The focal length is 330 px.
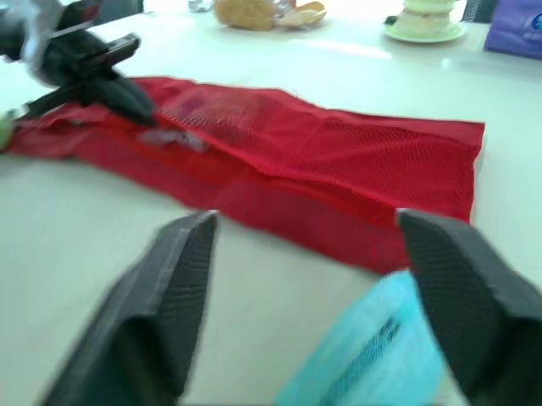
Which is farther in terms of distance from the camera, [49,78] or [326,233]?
[49,78]

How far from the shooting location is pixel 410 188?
237 millimetres

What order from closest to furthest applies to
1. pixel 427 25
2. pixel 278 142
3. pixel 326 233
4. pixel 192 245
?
pixel 192 245 → pixel 326 233 → pixel 278 142 → pixel 427 25

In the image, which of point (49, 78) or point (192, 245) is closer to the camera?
point (192, 245)

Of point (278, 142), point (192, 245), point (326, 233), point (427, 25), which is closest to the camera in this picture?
point (192, 245)

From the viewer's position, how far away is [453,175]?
0.787 feet

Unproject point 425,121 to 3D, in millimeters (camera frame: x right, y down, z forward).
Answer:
(139, -74, 300)

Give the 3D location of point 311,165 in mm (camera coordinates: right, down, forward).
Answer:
(30, -29, 263)

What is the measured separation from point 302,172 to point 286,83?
18.9cm

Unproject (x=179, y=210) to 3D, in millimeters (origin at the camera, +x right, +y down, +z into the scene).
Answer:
(-72, 6, 251)

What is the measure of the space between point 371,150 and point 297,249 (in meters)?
0.106

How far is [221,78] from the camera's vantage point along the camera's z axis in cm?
42.2

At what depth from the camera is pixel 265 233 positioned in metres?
0.226

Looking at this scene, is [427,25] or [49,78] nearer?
[49,78]

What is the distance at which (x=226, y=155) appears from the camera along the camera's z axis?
0.896 feet

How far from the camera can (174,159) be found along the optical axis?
0.287 metres

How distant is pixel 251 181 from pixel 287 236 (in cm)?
5.5

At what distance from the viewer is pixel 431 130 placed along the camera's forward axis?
28.1 centimetres

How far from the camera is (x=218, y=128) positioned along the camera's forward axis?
0.974 ft

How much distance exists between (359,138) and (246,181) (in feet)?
0.347

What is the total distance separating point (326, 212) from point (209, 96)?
7.72 inches

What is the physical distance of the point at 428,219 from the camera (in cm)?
8.6

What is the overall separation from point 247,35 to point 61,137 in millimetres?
355
